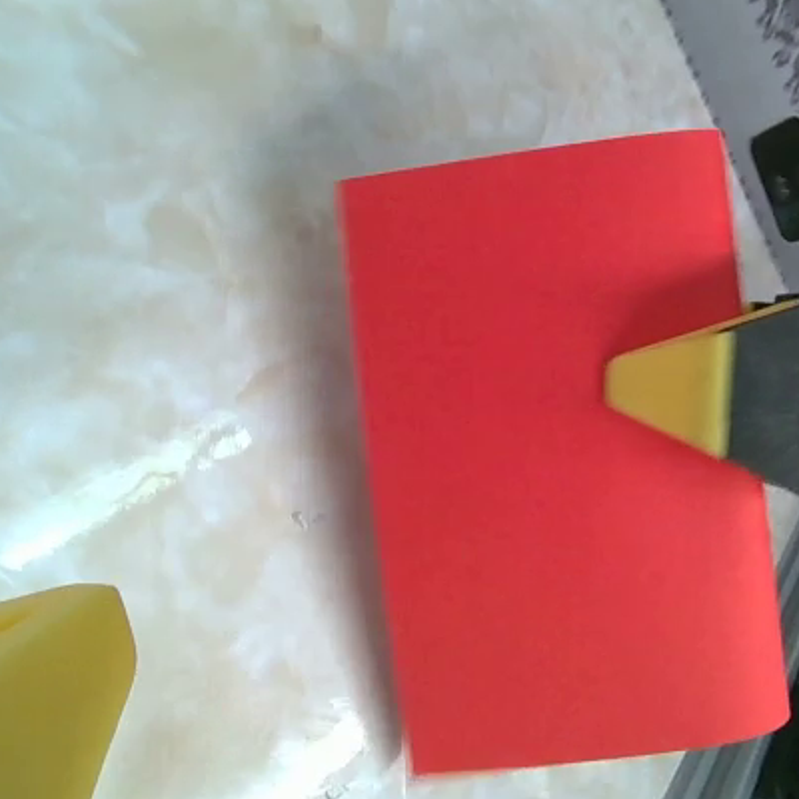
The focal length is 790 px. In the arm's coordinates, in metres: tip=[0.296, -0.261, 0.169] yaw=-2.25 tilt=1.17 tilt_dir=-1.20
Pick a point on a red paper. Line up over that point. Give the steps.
Red paper: at (546, 456)
Spot straight below the gripper: (18, 678)
Gap right in the picture ≈ 0.094 m
Gap up in the picture ≈ 0.062 m
Picture right, in the arm's axes = (cos(yaw), sin(yaw)) = (cos(-2.25), sin(-2.25)) = (-0.628, -0.778)
Picture up, in the arm's axes = (-sin(yaw), cos(yaw)) = (0.778, -0.628)
Move = gap right × picture right + gap up × picture up = 0.094 × (-0.628, -0.778) + 0.062 × (0.778, -0.628) = (-0.011, -0.112) m
New position = tip + move = (0.296, -0.261) + (-0.011, -0.112) = (0.285, -0.373) m
Distance to move = √((-0.011)² + (-0.112)²) = 0.113 m
Lined up before moving (within 0.02 m)? 0.113 ≥ 0.02, so no
